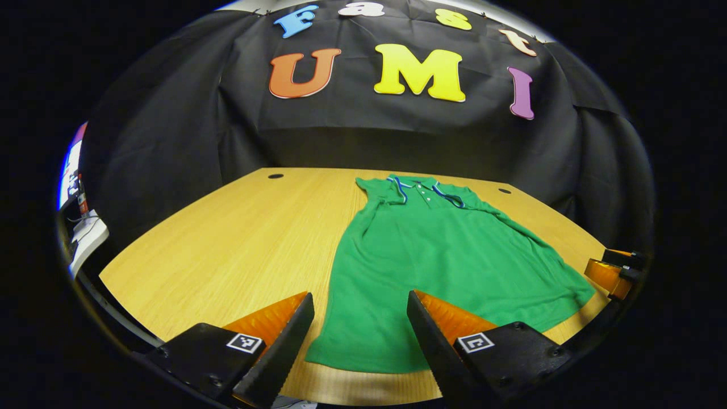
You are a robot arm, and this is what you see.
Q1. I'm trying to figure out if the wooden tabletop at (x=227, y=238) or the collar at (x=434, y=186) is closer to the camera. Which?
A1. The wooden tabletop.

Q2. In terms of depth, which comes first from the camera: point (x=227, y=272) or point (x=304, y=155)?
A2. Point (x=227, y=272).

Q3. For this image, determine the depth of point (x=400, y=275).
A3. 0.194 m.

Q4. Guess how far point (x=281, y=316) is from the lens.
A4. 0.091 m.

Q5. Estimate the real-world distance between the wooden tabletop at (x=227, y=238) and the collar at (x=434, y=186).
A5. 0.497 m.

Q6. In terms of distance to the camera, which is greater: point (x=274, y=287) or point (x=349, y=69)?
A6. Point (x=349, y=69).

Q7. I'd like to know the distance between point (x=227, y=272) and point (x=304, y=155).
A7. 0.595 m.

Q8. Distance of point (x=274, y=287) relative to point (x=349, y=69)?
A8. 0.769 m.

